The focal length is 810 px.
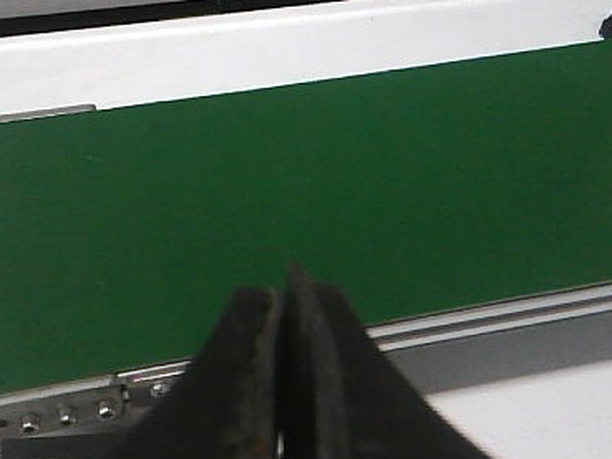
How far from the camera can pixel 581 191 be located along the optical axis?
383mm

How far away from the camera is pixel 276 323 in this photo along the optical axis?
0.100m

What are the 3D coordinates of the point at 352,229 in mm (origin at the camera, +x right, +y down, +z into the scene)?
(21, 0, 367)

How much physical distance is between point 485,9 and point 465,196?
248mm

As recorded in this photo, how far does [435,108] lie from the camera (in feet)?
1.361

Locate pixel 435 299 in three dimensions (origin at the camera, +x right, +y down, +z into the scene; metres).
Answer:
(0.054, 0.029, 0.346)

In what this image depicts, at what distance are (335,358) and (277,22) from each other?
1.643 ft

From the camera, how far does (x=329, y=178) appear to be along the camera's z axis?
1.264 feet

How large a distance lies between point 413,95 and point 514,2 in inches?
8.25

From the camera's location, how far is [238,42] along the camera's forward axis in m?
0.548

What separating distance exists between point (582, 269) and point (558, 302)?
19mm

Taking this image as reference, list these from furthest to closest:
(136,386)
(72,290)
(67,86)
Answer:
(67,86) > (72,290) > (136,386)

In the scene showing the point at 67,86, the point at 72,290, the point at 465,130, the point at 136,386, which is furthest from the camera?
the point at 67,86

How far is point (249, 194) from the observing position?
37.8 centimetres

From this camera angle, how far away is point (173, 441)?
73 mm

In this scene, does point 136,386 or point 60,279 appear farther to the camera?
point 60,279

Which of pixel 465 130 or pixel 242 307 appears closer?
pixel 242 307

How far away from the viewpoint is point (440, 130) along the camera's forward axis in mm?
405

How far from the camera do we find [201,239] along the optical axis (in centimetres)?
36.1

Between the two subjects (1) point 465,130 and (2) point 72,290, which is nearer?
(2) point 72,290

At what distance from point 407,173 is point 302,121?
6.0 centimetres

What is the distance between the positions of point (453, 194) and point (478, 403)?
97 mm

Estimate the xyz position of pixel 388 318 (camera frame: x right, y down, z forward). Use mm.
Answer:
(34, 36, 339)
